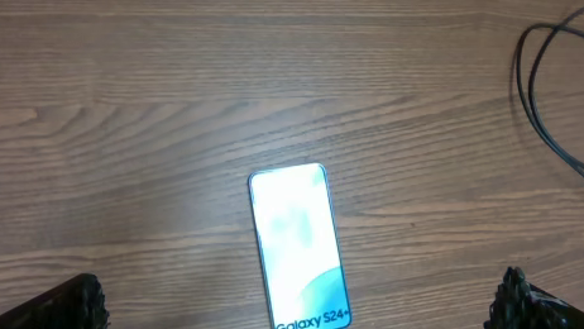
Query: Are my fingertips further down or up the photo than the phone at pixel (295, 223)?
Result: down
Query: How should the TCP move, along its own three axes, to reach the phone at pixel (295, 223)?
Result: 1.0 cm left, 15.9 cm down, 24.9 cm forward
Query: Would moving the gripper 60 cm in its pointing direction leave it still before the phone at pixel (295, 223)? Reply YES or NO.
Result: NO
